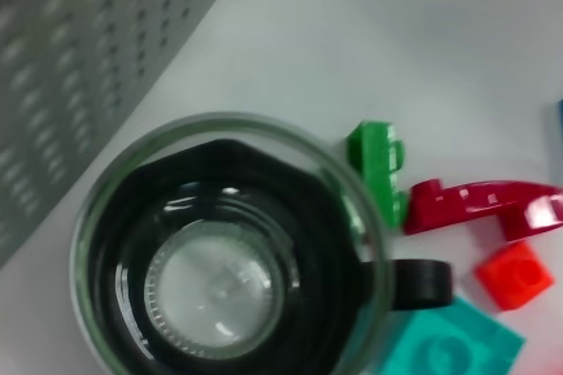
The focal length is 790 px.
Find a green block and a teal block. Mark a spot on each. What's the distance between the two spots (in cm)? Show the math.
Green block: pixel (374, 149), depth ≈ 22.9 cm
Teal block: pixel (452, 358), depth ≈ 22.4 cm
Difference across the image ≈ 6.3 cm
Depth difference = 22.9 − 22.4 = 0.5 cm
Total distance = √(difference across the image² + depth difference²) = √(6.3² + 0.5²) = 6.3 cm
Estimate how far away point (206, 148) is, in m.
0.202
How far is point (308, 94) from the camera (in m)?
0.242
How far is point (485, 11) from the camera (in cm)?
25.7
